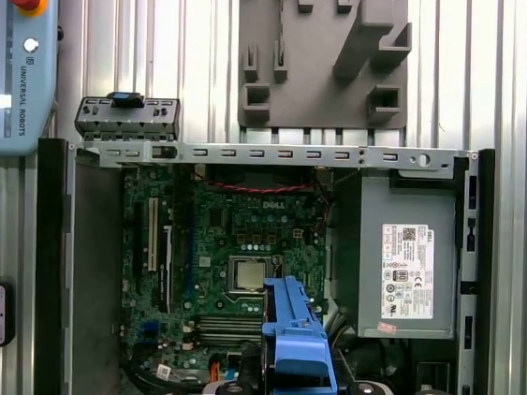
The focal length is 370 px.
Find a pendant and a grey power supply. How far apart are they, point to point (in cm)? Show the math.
Pendant: at (8, 70), depth: about 42.0 cm
Grey power supply: at (406, 268), depth: about 30.1 cm
Offset in the image plane: about 46.2 cm
Depth offset = 42.0 - 30.1 = 11.9 cm
Total distance = sqrt(offset in the image plane^2 + depth offset^2) = sqrt(46.2^2 + 11.9^2) = 47.7 cm
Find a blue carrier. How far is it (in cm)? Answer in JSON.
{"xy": [294, 342], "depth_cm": 12.4}
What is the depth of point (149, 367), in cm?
43.2
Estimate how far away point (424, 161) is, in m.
0.289
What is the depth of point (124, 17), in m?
0.458
